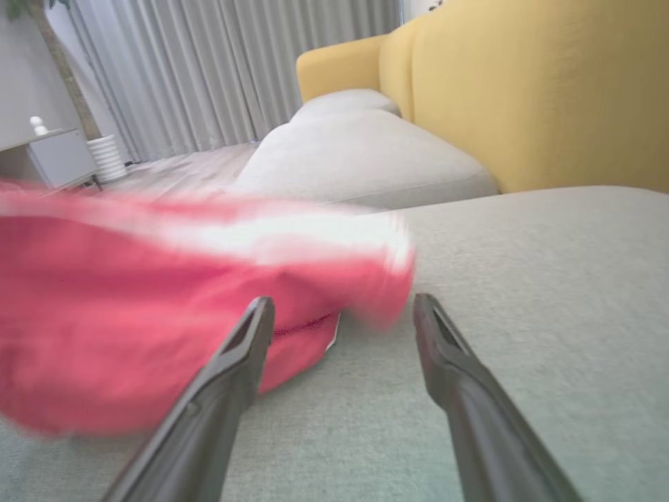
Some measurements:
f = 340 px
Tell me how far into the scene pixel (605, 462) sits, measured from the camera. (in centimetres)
Approx. 14.0 centimetres.
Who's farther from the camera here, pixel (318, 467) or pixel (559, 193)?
Pixel (559, 193).
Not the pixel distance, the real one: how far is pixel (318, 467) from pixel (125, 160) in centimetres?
Approx. 443.4 centimetres.
